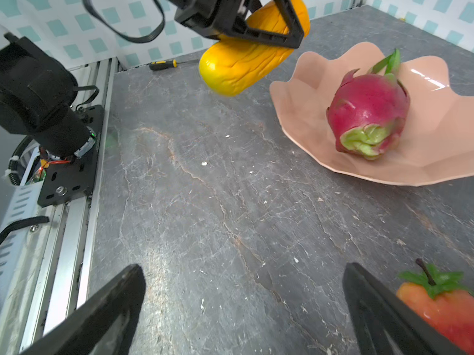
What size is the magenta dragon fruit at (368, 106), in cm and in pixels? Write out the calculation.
Actual size ≈ 9.8 cm
Edges: (361, 75), (379, 156)
Size in pixels = √((379 - 361)² + (156 - 75)²) = 83 px
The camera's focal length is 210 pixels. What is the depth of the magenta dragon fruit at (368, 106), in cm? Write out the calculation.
Depth = focal length · actual size / size in pixels = 210 · 9.8 / 83 = 24.8 cm
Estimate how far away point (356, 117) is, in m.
0.236
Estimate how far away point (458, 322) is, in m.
0.144
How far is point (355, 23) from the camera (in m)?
0.532
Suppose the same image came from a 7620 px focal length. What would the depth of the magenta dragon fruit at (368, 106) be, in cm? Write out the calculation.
Depth = focal length · actual size / size in pixels = 7620 · 9.8 / 83 = 899.7 cm
